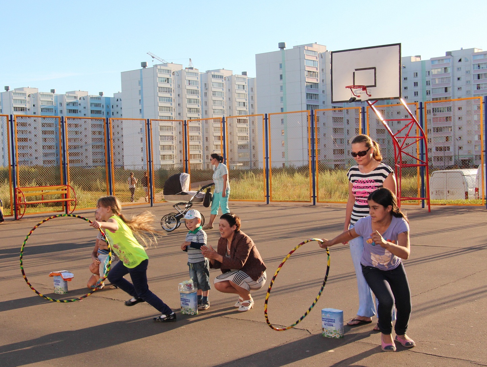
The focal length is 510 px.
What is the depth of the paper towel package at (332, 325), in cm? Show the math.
Edges: (332, 308), (332, 337)
True size ≈ 27.6 cm
Size in the image = 337 - 308 = 29 px
Depth = focal length * true size / size in the image = 510 * 27.6 / 29 = 485.4 cm
